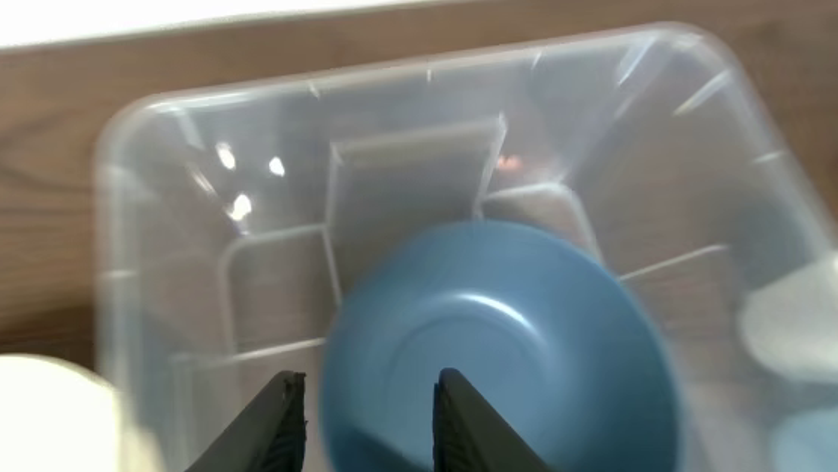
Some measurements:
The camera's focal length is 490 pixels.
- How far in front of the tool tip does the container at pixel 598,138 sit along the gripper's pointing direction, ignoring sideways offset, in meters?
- Roughly 0.205 meters.
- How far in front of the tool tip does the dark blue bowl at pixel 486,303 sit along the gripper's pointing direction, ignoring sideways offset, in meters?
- Roughly 0.158 meters.
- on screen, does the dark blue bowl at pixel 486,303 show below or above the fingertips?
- Above.
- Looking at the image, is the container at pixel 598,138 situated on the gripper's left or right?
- Right.
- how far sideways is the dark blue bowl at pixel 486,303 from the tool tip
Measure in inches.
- 2.9 inches right.
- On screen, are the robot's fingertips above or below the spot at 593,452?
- Above.
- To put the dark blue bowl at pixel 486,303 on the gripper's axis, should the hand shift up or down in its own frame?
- Down.
